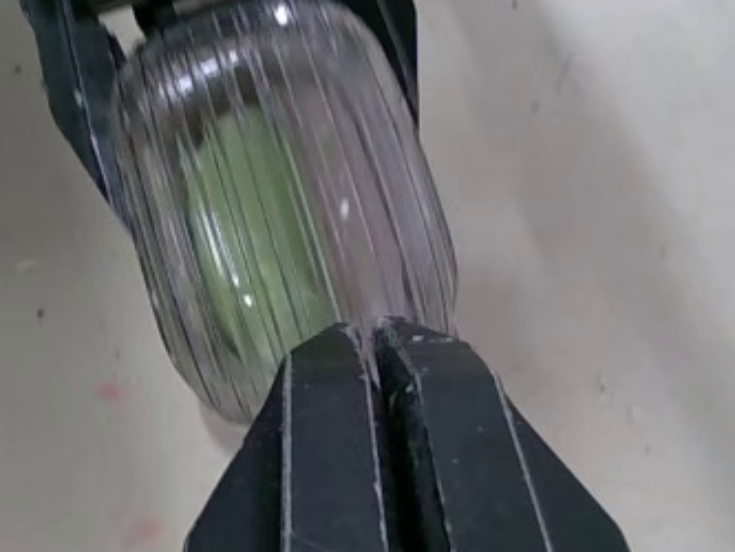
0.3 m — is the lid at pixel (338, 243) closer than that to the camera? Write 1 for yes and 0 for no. 1
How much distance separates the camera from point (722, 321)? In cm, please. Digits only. 22.0
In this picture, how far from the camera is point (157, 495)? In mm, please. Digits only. 198
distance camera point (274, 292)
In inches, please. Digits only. 5.2
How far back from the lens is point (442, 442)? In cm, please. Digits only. 6.9
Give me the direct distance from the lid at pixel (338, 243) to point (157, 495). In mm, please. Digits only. 99
